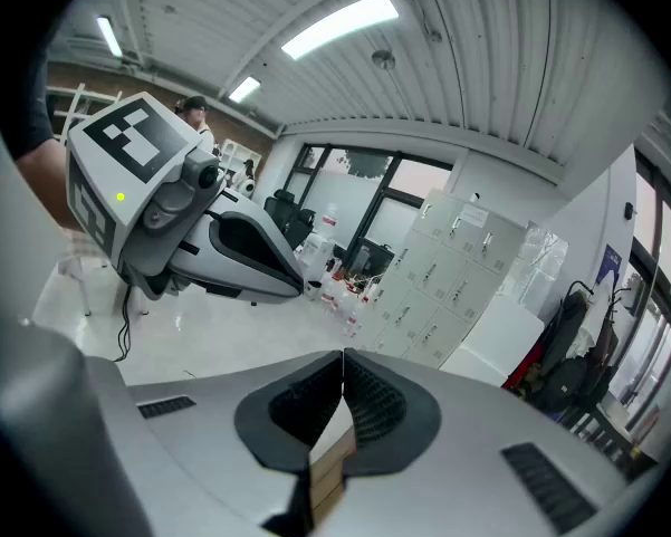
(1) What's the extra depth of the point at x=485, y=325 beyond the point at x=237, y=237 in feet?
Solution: ~3.0 ft.
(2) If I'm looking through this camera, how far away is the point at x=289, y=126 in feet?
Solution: ~12.4 ft.
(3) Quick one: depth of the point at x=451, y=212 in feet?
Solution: ~4.2 ft.
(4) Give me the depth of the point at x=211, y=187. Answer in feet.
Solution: ~0.4 ft.
